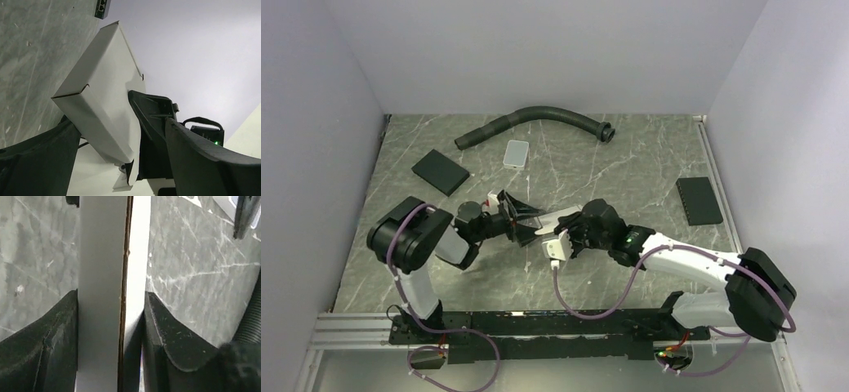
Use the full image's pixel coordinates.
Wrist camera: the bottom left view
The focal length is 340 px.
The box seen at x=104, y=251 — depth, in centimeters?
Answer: around 11.8 cm
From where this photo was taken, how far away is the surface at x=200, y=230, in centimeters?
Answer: around 39.7 cm
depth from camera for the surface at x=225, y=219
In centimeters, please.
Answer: around 43.7 cm
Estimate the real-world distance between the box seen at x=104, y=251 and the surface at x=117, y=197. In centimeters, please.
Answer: around 1.9 cm
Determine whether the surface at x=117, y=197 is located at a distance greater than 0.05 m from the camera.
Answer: yes
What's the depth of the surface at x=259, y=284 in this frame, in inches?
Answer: around 22.6 in
